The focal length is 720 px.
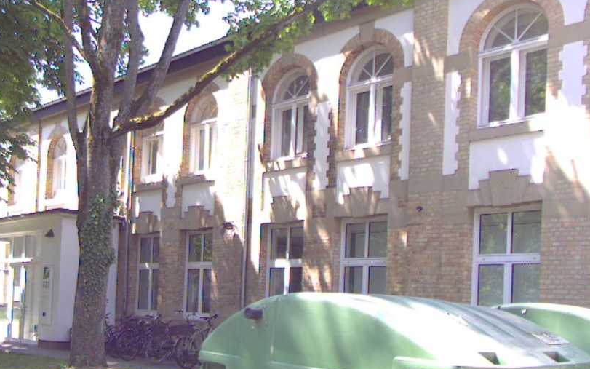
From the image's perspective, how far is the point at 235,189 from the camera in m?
17.6

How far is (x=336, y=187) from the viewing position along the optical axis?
15.8 m

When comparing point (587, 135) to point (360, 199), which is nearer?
point (587, 135)

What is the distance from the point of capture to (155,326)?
16184 millimetres

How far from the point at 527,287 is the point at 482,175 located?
2.09m

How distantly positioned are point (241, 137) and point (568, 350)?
14859 mm

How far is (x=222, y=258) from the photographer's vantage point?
17519mm

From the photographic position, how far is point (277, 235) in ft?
62.3

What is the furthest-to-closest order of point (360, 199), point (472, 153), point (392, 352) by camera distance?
point (360, 199)
point (472, 153)
point (392, 352)

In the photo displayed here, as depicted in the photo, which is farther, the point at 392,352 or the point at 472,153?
the point at 472,153

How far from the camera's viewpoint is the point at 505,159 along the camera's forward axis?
44.8 ft

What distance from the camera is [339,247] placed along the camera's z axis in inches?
623

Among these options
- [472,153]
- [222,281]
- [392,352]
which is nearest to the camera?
[392,352]

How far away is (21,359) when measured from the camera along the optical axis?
37.9 feet

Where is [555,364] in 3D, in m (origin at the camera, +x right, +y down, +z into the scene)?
(0.93, 0.64, 2.80)

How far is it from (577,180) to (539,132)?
1.03 meters

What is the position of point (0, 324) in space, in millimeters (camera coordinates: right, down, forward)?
(-10635, 4800, 24356)

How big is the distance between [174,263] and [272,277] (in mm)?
2627

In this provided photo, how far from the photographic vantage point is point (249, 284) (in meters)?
16.9

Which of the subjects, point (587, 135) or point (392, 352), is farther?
point (587, 135)

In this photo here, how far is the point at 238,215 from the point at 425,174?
486 centimetres

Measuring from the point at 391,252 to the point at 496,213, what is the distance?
195 cm

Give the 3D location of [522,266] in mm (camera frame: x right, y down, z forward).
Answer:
(3989, 1469, 13882)
